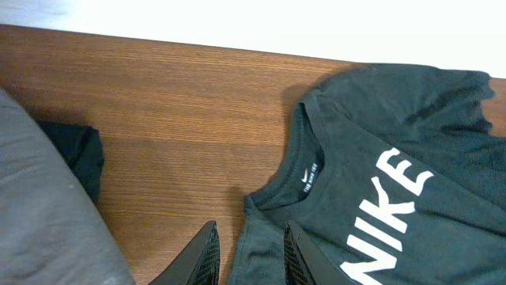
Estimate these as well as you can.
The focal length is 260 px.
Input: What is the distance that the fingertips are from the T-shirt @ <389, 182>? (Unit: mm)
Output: 372 millimetres.
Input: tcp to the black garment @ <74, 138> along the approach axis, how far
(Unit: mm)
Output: 195 millimetres.
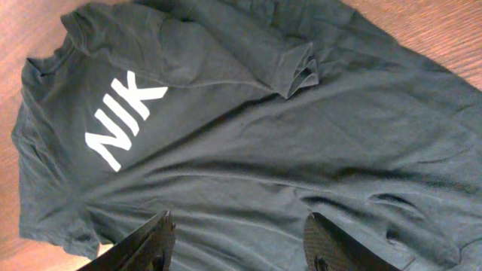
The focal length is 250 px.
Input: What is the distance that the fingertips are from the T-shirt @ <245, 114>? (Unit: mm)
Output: 239 millimetres.
